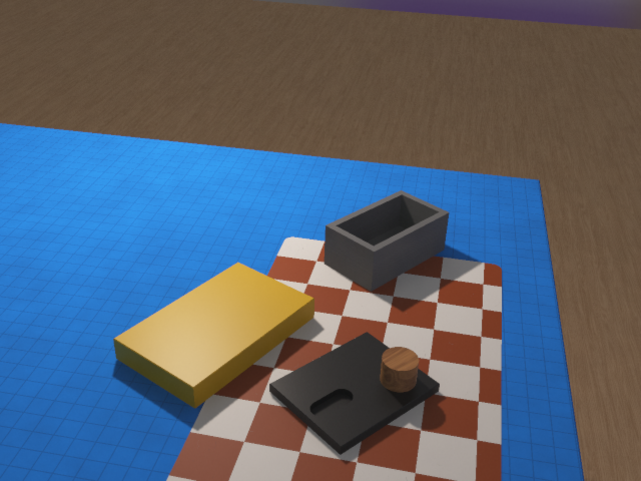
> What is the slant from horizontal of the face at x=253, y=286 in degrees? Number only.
0
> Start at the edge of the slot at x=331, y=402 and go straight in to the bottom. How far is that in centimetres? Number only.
0.7
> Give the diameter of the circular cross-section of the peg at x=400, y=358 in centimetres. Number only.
3.6
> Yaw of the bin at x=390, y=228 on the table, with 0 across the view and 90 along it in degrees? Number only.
44
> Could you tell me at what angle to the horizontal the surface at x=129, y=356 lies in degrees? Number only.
89
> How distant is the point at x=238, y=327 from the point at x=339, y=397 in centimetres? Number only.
13.2
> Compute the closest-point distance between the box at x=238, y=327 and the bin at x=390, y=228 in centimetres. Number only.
8.6
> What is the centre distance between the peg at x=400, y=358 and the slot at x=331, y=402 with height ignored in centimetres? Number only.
7.5
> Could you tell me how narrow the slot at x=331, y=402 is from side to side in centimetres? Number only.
2.1
